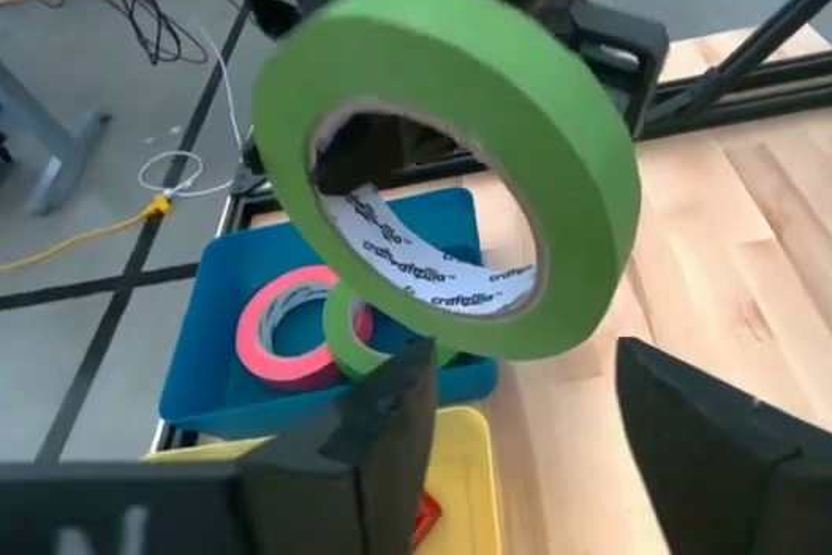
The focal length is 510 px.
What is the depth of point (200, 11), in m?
2.887
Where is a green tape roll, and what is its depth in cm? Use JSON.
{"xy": [424, 54], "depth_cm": 11.0}
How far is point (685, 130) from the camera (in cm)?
55.9
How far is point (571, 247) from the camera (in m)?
0.128
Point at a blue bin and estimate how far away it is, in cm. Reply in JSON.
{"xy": [200, 391], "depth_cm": 40.2}
